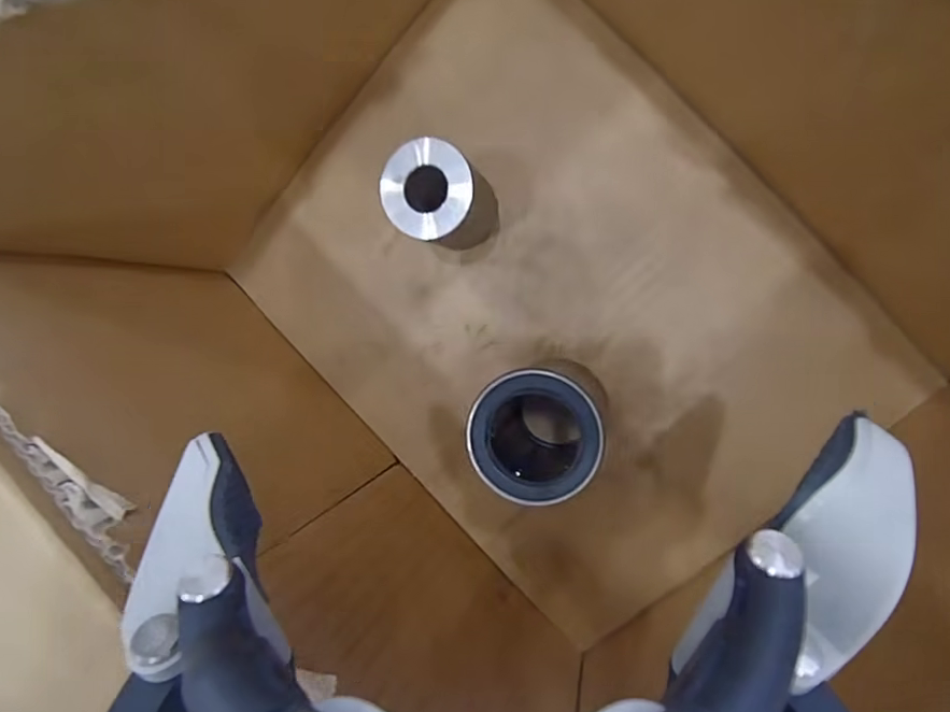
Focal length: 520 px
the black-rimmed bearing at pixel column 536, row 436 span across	5.0 centimetres
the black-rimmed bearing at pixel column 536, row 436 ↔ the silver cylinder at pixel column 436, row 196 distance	11.0 centimetres
